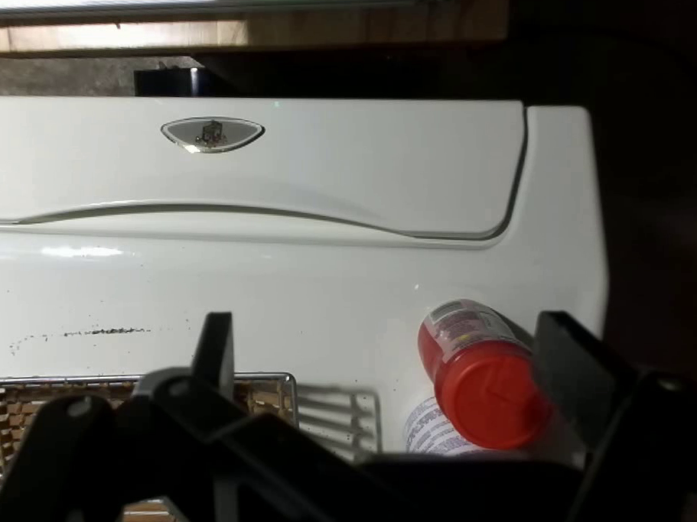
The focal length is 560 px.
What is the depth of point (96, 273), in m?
0.522
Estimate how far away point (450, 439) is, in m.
0.410
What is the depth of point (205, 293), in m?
0.516
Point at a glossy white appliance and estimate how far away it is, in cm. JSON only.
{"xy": [30, 222], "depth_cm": 52.6}
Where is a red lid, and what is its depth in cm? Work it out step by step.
Position in the image: (496, 407)
Opposite edges: (468, 348), (514, 447)
Size in pixels = √((514 - 468)² + (447 - 348)²) = 109 px
Real size ≈ 7.1 cm
Depth = focal length · real size / size in pixels = 560 · 7.1 / 109 = 36.5 cm
